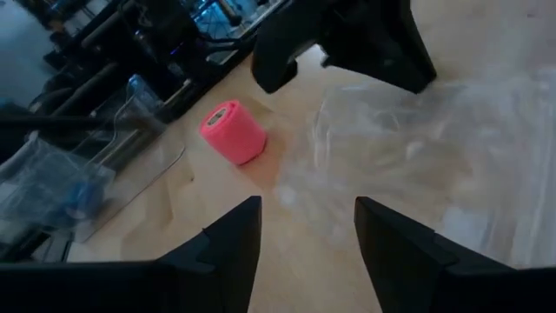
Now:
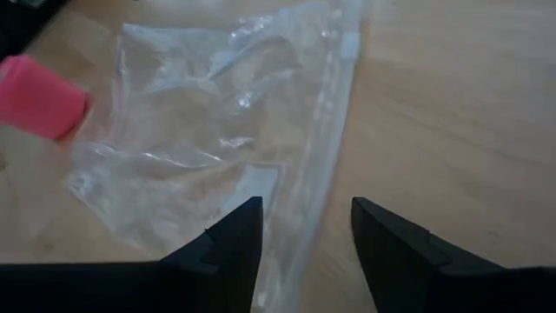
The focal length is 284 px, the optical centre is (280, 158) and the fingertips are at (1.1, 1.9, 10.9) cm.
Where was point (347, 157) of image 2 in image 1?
out of view
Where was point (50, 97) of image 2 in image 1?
[250, 133]
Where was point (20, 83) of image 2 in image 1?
[234, 120]
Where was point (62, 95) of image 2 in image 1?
[257, 132]
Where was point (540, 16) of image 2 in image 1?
out of view
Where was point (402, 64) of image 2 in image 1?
out of view
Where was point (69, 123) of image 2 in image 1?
[254, 153]
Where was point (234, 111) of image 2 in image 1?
[432, 159]
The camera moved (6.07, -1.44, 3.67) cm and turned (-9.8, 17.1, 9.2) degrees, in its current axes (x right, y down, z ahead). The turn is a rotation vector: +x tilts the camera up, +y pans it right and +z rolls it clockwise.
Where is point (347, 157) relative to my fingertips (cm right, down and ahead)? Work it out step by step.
Match in image 1: out of view, so can't triangulate
Depth by eye ≈ 13.3 cm
Right of the camera = (x - centre x) · depth / focal length = (347 - 280) · 13.3 / 284 = 3.1 cm
Down from the camera = (y - centre y) · depth / focal length = (157 - 158) · 13.3 / 284 = 0.0 cm
Offset = (right, down, depth) - fingertips = (3.1, 0.0, 13.3) - (1.1, 1.9, 10.9) = (2.0, -1.9, 2.4) cm
Between the fingers? no
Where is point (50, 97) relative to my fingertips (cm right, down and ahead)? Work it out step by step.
Match in image 1: (250, 133)
Lens distortion: small
With the camera's turn undone = (250, 133) rotated by (9.8, -17.1, -9.2) degrees = (148, 91)
Parallax in x = 148 - 50 = 98 px
Pixels from centre = 148 - 280 = -132 px
Depth = (focal length · move right - pixels from centre · move ahead) / parallax = (284 · 6.07 - (-132) · 3.67) / 98 = (1723.88 - (-484.44)) / 98 = 2208.32 / 98 = 22.5 cm
Right of the camera ≈ -18.5 cm
Down from the camera ≈ -4.8 cm
Offset = (right, down, depth) - fingertips = (-18.5, -4.8, 22.5) - (1.1, 1.9, 10.9) = (-19.6, -6.7, 11.6) cm
Between the fingers? no
